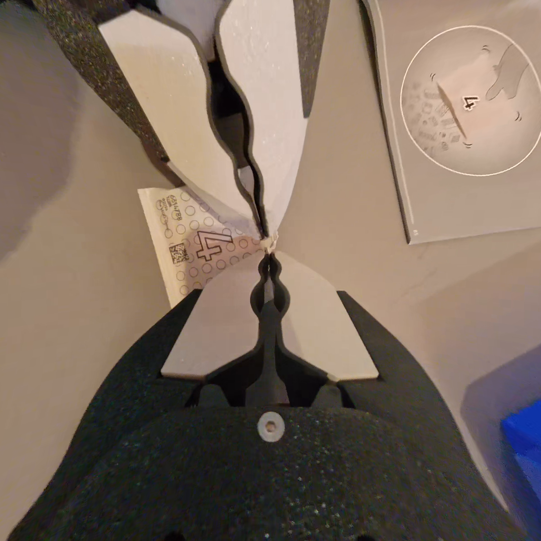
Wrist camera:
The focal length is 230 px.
[request] I'm wondering how far the point at (307, 71) is from the white paper bag seen at (187, 243). Give it in millimeters.
[reply] ~110 mm
[request] Find the depth of the white paper bag seen at (187, 243). Give it in millimeters.
[reply] ~150 mm
[request] distance camera the point at (307, 71)
Give it in millimeters.
[reply] ~84 mm
[request] How far are the point at (411, 379) and the point at (91, 219) from each other? Give it in millimeters.
[reply] ~190 mm
